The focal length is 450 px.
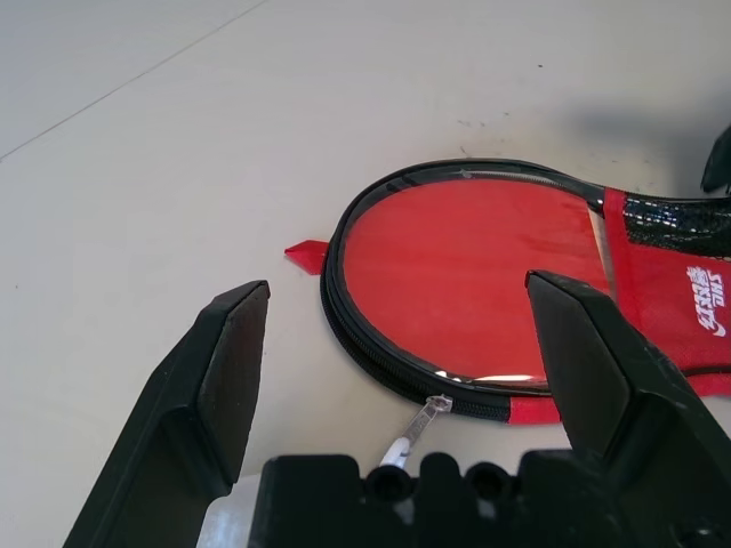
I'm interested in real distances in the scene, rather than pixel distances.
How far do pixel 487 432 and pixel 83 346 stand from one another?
23.7 centimetres

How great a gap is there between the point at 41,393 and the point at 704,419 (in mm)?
298

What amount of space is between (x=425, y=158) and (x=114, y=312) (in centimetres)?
25.4

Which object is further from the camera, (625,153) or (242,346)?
(625,153)

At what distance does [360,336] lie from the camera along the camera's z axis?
243mm

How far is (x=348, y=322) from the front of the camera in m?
0.249

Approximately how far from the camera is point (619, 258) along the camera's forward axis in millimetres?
272

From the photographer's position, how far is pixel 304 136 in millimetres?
398

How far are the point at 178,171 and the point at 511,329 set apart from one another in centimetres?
29.3

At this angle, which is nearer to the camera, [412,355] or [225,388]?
[225,388]

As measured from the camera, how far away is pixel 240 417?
9.8cm

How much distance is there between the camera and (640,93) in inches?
16.61

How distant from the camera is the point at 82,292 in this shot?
0.297m

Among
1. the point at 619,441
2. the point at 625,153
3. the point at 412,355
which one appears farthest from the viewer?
the point at 625,153

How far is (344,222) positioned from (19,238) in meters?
0.247

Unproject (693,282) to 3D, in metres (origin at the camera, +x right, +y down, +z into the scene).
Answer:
(0.184, 0.003, 0.253)

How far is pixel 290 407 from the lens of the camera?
23.7cm

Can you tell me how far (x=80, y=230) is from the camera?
0.336 meters

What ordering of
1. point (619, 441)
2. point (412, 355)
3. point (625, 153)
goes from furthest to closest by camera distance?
point (625, 153) → point (412, 355) → point (619, 441)

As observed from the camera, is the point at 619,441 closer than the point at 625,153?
Yes

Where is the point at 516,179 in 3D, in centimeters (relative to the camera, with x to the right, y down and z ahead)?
(10.9, -7.1, 32.9)

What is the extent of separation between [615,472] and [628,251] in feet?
0.758

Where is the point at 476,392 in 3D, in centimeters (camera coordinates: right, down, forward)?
(5.4, 5.7, 22.1)
